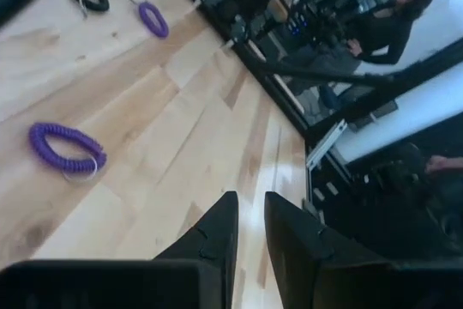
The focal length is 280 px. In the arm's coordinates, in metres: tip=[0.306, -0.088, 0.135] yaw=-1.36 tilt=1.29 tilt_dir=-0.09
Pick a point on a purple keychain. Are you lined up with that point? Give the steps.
Purple keychain: at (159, 28)
Going straight down, the gripper lands at: (77, 302)
Offset right in the image ~ -0.037 m, ignoring height (the point only appears right of the landing spot because of the viewpoint)
Offset up in the image ~ 0.383 m
Image right, in the arm's axes = (cos(yaw), sin(yaw)) = (cos(-1.36), sin(-1.36)) = (0.209, -0.978)
Image up, in the arm's axes = (-sin(yaw), cos(yaw)) = (0.978, 0.209)
Move = offset right * image right + offset up * image up = -0.037 * (0.209, -0.978) + 0.383 * (0.978, 0.209) = (0.367, 0.116) m
Target = tip + move = (0.306, -0.088) + (0.367, 0.116) = (0.673, 0.028) m
Length of the move = sqrt(0.367**2 + 0.116**2) = 0.385 m
Lined up (within 0.02 m)? 0.385 >= 0.02, so no
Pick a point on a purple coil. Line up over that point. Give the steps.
Purple coil: at (43, 129)
Going straight down, the gripper lands at: (77, 302)
Offset right in the image ~ -0.077 m
Offset up in the image ~ 0.104 m
Image right, in the arm's axes = (cos(yaw), sin(yaw)) = (cos(-1.36), sin(-1.36)) = (0.209, -0.978)
Image up, in the arm's axes = (-sin(yaw), cos(yaw)) = (0.978, 0.209)
Move = offset right * image right + offset up * image up = -0.077 * (0.209, -0.978) + 0.104 * (0.978, 0.209) = (0.086, 0.097) m
Target = tip + move = (0.306, -0.088) + (0.086, 0.097) = (0.392, 0.009) m
Length of the move = sqrt(0.086**2 + 0.097**2) = 0.130 m
Lined up before moving (within 0.02 m)? 0.130 >= 0.02, so no
